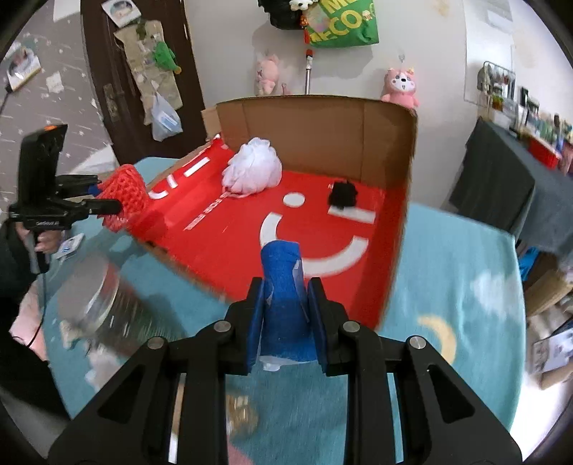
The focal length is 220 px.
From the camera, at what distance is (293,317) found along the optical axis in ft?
0.34

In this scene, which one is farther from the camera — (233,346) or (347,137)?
(347,137)

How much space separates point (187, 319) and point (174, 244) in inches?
4.75

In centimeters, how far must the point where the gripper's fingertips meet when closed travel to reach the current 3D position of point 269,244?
3.0

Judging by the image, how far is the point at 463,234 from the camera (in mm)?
239

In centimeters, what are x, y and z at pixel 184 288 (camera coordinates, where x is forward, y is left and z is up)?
(23.8, 11.9, -7.1)

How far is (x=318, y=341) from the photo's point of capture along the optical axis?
0.259ft

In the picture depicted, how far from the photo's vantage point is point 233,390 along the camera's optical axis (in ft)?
0.49

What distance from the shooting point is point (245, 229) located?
29.3 centimetres

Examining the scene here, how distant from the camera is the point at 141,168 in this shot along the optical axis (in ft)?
1.87

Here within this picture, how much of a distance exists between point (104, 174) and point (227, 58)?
1082 mm

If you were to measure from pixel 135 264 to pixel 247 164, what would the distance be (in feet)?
0.75

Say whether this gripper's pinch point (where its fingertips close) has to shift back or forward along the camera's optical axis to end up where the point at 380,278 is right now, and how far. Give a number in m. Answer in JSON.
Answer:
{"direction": "forward", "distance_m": 0.065}

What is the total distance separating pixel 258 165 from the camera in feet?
1.02

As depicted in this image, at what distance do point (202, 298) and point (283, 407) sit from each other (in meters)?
0.14

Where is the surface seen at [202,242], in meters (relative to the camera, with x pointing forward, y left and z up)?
(0.284, 0.111, -0.019)

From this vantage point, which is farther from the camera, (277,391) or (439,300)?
(439,300)

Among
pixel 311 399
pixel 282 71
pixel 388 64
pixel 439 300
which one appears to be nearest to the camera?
pixel 311 399

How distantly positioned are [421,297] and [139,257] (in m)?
0.38

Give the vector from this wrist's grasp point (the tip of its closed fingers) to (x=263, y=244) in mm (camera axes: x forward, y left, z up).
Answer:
(139, 27, 18)

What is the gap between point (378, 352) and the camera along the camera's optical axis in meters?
0.06

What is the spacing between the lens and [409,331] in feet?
0.55

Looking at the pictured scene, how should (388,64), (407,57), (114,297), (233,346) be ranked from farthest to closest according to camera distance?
(388,64)
(407,57)
(114,297)
(233,346)

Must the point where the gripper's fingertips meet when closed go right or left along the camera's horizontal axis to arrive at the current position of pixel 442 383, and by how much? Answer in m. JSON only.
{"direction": "right", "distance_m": 0.050}

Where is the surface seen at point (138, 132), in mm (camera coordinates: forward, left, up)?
(1100, 946, 619)

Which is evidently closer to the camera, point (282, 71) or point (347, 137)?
point (347, 137)

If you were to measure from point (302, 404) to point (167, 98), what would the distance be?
166.5 centimetres
